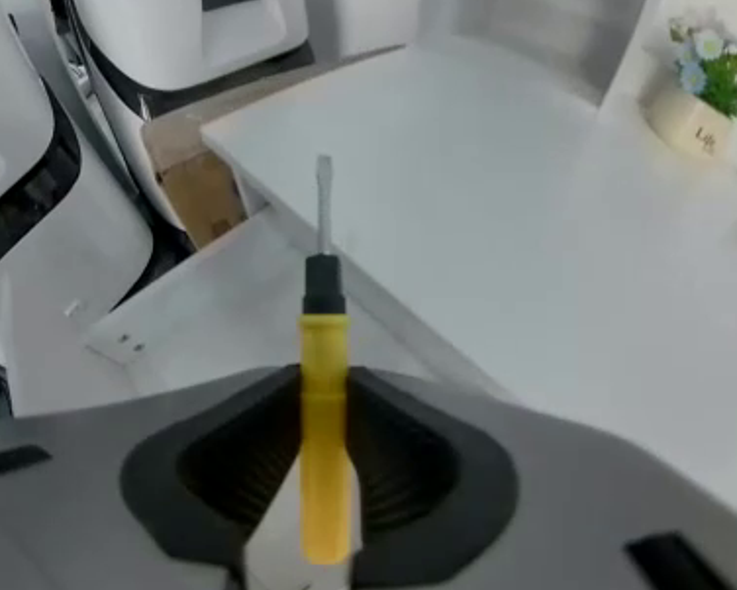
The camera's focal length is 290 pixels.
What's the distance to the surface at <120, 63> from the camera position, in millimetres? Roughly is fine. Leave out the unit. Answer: 347
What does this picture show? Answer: My gripper is holding a screwdriver with a yellow handle in front of a white table, with a small pot of flowers off to the right.
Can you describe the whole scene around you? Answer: I'm looking down at a white tabletop, with a yellow-handled screwdriver pointing away from me between my dark gripper fingers. A cream pot of blue and white flowers stands at the upper right. On the left are some white and black machines and a piece of brown cardboard.
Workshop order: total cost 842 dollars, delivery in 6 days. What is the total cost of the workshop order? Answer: The total cost of the order is 842 dollars.
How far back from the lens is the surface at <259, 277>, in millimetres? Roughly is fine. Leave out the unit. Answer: 371
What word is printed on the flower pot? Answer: It looks like "Life".
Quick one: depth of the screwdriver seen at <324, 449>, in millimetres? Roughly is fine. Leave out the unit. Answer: 111
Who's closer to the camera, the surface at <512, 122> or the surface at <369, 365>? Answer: surface at <512, 122>
